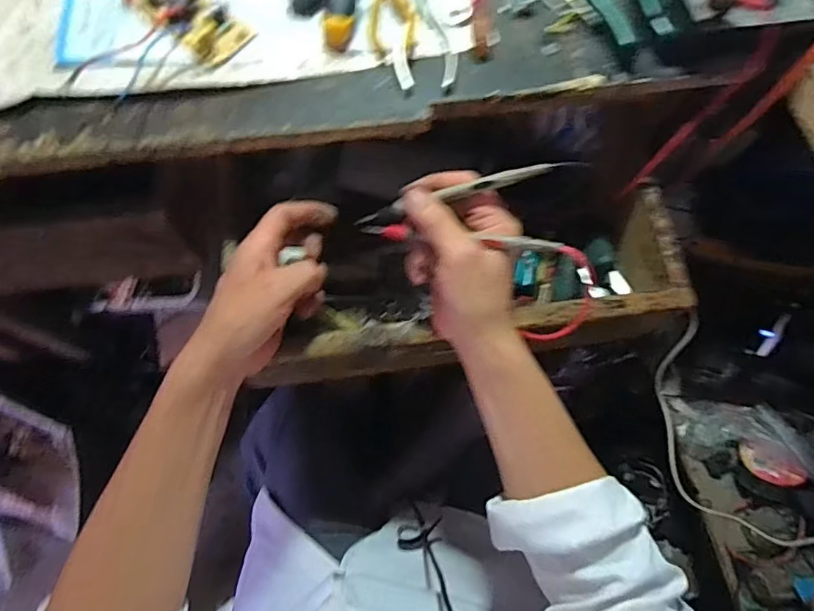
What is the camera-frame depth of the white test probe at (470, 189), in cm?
38.2
